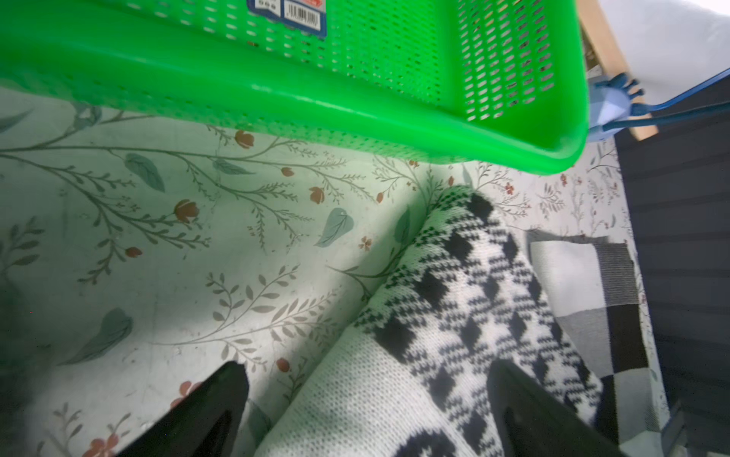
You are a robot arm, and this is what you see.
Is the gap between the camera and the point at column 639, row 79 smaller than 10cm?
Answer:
No.
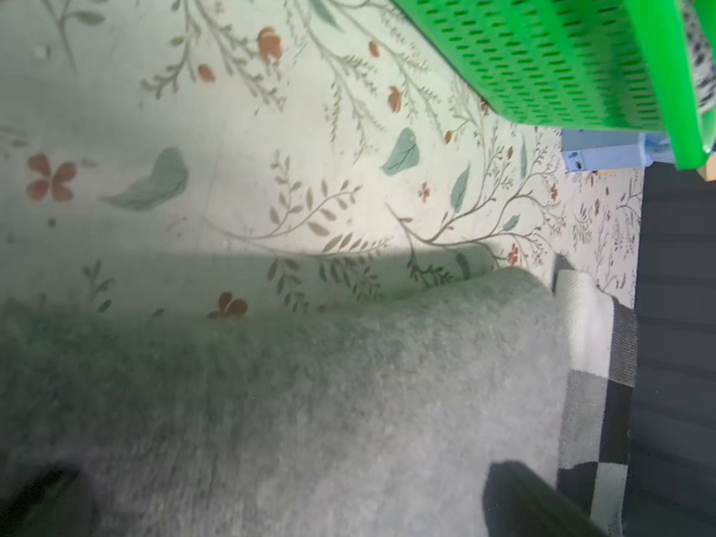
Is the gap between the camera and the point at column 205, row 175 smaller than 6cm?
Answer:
No.
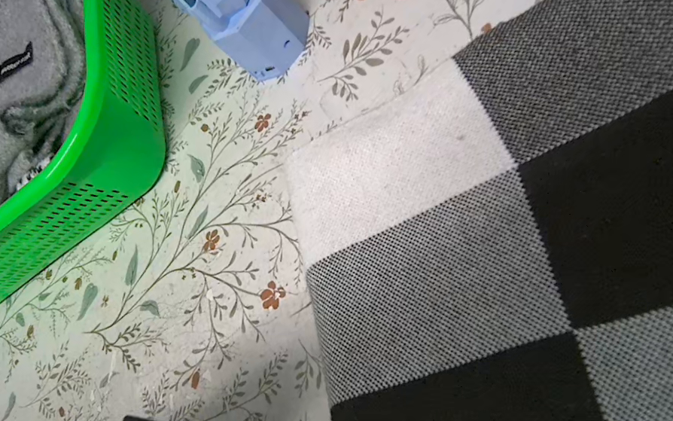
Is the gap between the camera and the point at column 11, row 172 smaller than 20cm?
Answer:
No.
